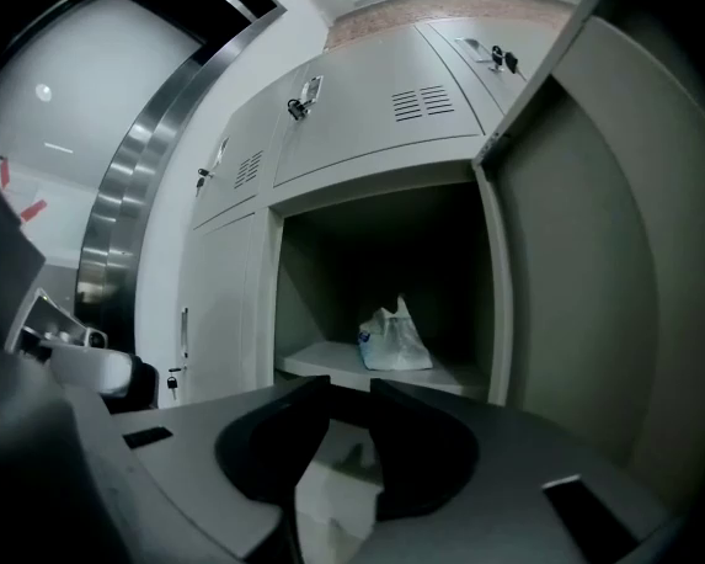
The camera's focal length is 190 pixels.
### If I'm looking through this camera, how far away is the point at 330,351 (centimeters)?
The camera is 32.0 centimeters from the point at 330,351.

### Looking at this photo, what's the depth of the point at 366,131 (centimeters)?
The camera is 18.6 centimeters from the point at 366,131.

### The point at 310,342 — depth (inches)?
Somewhere near 14.0 inches.

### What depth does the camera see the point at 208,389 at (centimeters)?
25.1 centimeters from the camera.

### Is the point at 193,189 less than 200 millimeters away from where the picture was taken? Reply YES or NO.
NO.

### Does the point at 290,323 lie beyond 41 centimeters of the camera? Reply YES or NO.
NO.

